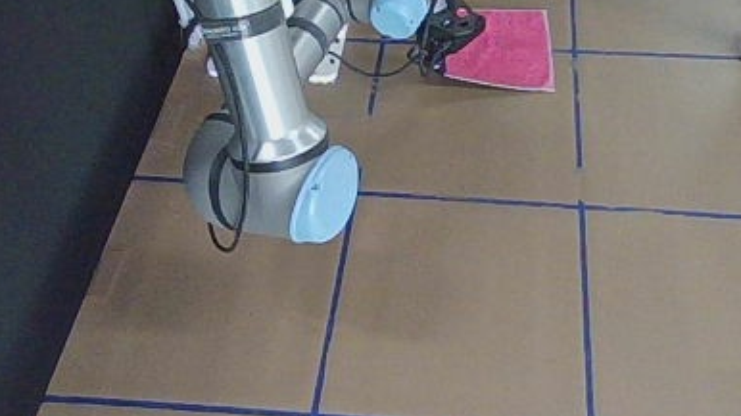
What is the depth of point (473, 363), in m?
1.07
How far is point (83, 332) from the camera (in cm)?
109.6
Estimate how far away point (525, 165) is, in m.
1.29
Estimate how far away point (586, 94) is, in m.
1.39
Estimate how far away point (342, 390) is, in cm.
104.0
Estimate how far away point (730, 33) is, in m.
1.50
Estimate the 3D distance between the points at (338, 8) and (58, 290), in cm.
69.8
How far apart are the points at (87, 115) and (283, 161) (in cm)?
68.6
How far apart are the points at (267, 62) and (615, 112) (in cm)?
80.8
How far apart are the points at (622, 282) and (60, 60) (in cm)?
98.5
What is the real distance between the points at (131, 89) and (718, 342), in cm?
120.6
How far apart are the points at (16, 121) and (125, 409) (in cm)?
45.3
